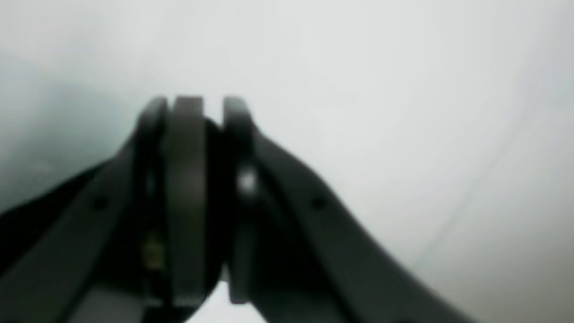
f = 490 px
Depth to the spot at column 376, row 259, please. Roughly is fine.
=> 74 mm
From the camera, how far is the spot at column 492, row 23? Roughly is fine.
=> 547 mm
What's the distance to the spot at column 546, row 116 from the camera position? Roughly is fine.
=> 627 mm
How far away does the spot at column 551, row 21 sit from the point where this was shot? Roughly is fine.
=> 555 mm
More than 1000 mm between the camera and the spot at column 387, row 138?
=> no
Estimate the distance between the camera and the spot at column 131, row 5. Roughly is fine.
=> 480 mm
